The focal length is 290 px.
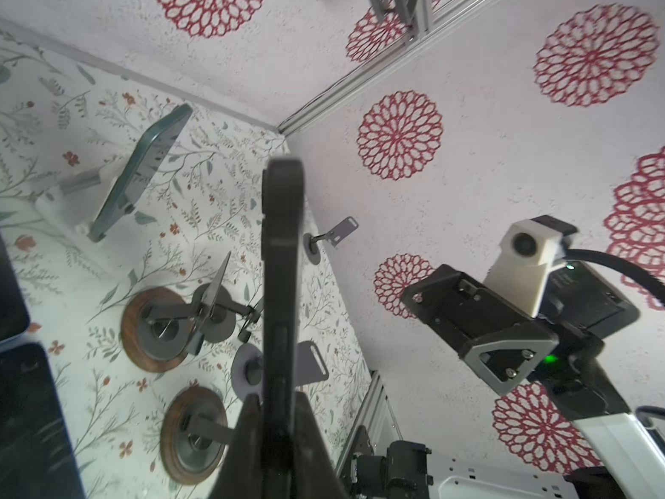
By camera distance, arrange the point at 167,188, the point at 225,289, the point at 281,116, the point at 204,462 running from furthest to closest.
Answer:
the point at 281,116 > the point at 225,289 > the point at 167,188 > the point at 204,462

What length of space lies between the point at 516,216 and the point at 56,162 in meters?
0.850

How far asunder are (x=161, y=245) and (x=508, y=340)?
38.9 centimetres

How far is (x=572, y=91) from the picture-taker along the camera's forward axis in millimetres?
676

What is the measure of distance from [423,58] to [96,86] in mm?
710

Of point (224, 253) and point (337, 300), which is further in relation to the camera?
point (337, 300)

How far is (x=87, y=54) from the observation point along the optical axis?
1.123 feet

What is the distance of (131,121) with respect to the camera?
363 millimetres

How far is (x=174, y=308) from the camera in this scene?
0.934ft

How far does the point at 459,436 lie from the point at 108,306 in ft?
2.999

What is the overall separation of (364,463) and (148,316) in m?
0.515

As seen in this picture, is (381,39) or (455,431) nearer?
(381,39)

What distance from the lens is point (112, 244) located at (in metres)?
0.283

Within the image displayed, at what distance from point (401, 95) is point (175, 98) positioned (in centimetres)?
55.6

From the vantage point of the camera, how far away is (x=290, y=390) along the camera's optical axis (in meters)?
0.066

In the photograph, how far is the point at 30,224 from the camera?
22.4cm

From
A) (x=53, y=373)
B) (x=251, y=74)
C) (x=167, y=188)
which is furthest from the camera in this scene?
(x=251, y=74)

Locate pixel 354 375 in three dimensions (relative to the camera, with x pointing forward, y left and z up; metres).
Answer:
(0.754, -0.047, -0.298)

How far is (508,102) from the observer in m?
0.708

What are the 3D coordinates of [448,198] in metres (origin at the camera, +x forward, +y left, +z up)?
(0.775, -0.275, 0.119)

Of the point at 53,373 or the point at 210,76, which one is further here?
the point at 210,76

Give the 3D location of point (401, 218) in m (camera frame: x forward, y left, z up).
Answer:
(0.819, -0.176, 0.080)

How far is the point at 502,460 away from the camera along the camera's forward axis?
831 millimetres
